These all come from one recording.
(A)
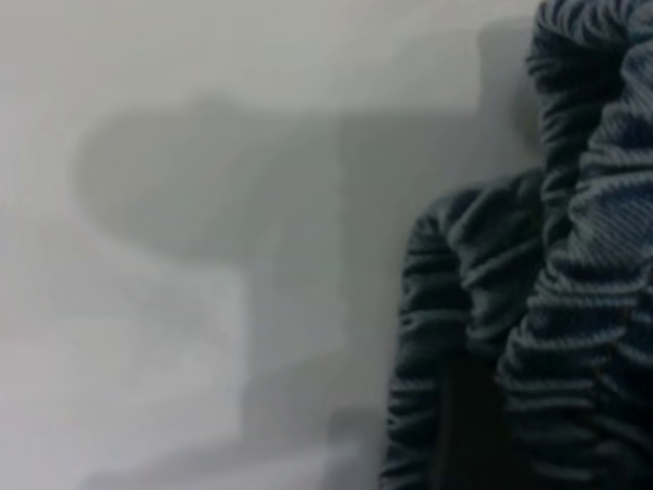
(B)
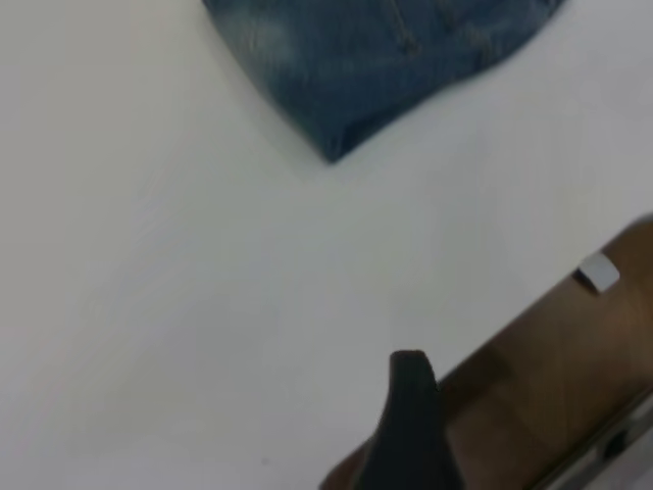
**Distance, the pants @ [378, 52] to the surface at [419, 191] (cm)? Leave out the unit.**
13.7

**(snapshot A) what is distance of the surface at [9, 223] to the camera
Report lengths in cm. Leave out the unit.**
19.6

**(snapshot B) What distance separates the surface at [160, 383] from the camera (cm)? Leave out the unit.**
49.7

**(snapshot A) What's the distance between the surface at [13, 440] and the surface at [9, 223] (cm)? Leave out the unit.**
6.6

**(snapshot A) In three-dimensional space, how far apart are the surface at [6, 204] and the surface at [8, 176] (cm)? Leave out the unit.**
0.9

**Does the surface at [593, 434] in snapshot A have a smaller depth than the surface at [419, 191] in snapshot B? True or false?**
true

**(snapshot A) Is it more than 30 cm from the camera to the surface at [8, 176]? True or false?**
false

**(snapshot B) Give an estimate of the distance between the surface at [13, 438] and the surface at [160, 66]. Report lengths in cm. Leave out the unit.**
36.8

